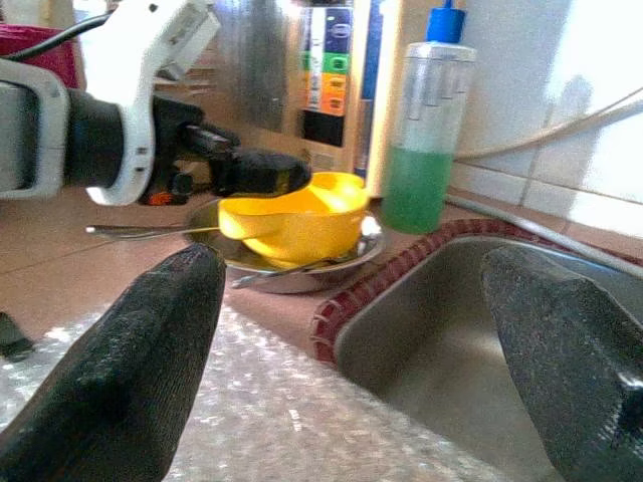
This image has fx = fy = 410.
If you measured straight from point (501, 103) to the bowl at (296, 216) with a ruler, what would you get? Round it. ~35 centimetres.
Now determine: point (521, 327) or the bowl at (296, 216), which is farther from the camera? The bowl at (296, 216).
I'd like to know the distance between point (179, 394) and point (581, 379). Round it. ~7 centimetres.
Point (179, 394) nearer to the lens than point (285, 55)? Yes.
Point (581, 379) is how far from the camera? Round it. ~6 centimetres.
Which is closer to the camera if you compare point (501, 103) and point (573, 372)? Point (573, 372).
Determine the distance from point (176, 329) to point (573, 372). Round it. ~7 centimetres.
